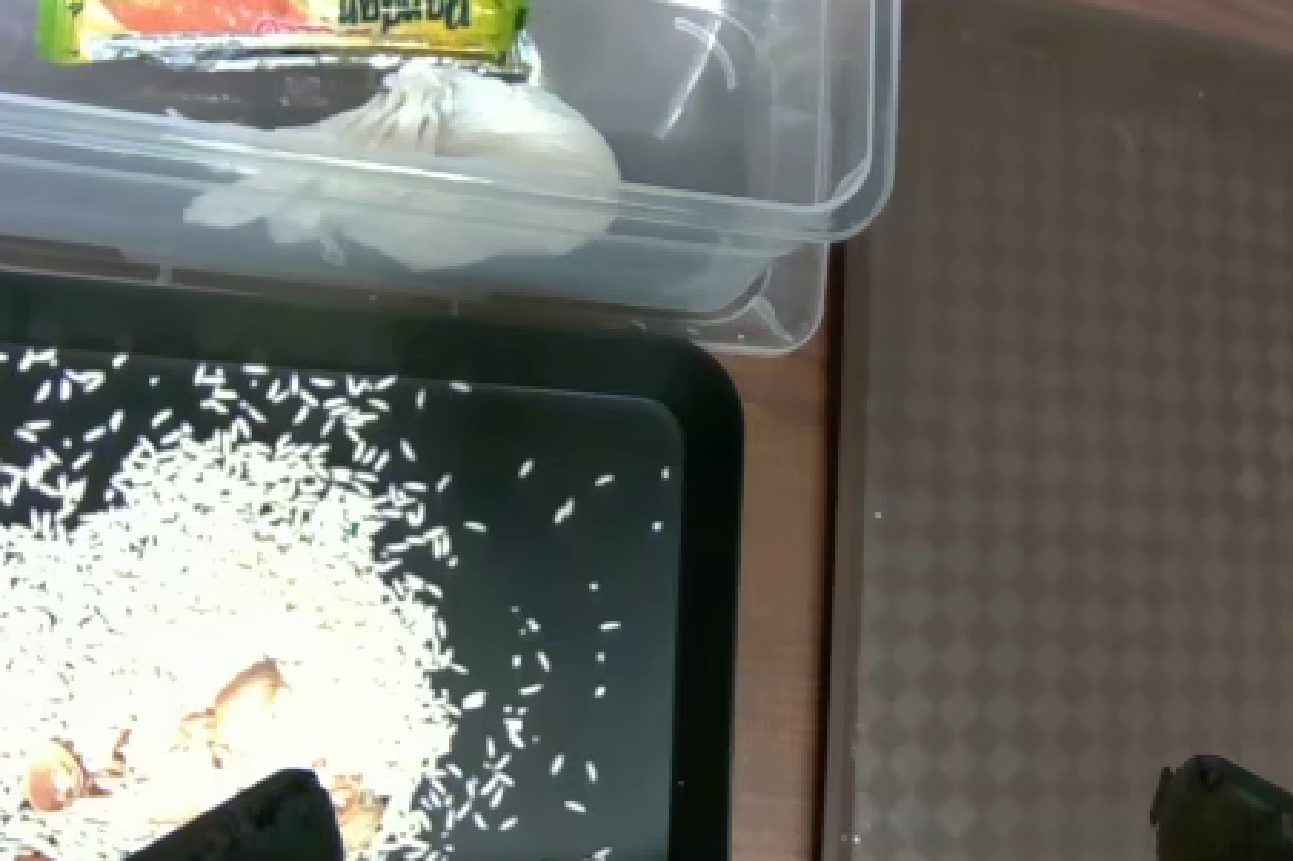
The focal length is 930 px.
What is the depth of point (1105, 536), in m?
0.344
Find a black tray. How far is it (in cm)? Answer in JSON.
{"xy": [582, 401], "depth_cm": 30.4}
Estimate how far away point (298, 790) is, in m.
0.091
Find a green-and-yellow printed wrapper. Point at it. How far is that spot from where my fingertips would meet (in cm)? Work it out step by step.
Where the fingertips would meet: pixel (730, 814), depth ≈ 9.5 cm
Green-and-yellow printed wrapper: pixel (118, 12), depth ≈ 26.4 cm
Forward = object depth − fingertip depth = 26.4 − 9.5 = 16.9 cm
Right of the fingertips ≈ -17.7 cm
Down from the fingertips ≈ -16.9 cm
Straight-line distance = √(forward² + right² + down²) = √(16.9² + (-17.7)² + (-16.9)²) = 29.7 cm
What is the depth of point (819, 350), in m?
0.326
